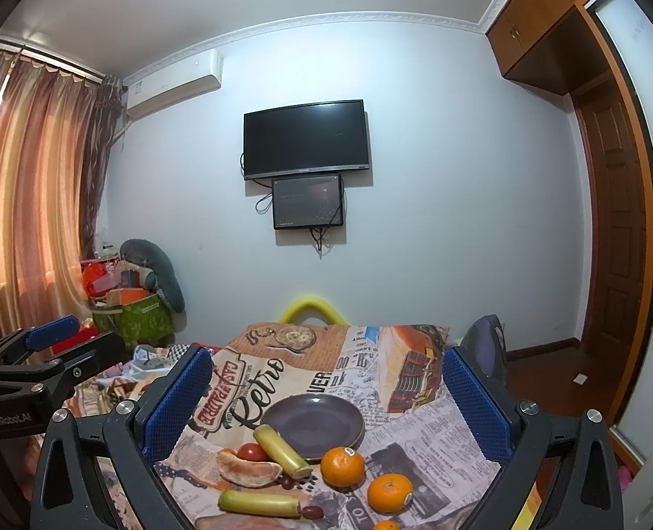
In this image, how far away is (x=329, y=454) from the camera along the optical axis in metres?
0.336

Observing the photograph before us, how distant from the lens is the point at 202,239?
165.4cm

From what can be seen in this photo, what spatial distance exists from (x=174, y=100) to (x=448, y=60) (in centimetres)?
199.8

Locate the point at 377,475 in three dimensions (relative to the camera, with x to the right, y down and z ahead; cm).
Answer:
(7.9, 32.8, 32.8)

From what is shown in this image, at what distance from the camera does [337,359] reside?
0.734 meters

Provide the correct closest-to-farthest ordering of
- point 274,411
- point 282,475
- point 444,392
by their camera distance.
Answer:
point 282,475 → point 274,411 → point 444,392

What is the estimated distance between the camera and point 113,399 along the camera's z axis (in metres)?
0.524

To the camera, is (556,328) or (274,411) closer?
(274,411)

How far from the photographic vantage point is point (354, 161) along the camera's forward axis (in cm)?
144.6

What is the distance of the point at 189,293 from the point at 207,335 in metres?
0.317

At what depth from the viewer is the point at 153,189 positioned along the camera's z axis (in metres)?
1.652

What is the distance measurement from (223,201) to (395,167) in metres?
1.072

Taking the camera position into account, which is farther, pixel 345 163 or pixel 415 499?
pixel 345 163

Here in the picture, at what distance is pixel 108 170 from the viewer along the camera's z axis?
167.7 cm

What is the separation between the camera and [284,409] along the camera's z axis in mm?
503

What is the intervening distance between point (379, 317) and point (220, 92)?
1.857m

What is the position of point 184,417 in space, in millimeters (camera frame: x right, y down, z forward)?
(-52, 55, 79)

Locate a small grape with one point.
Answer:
(313,512)
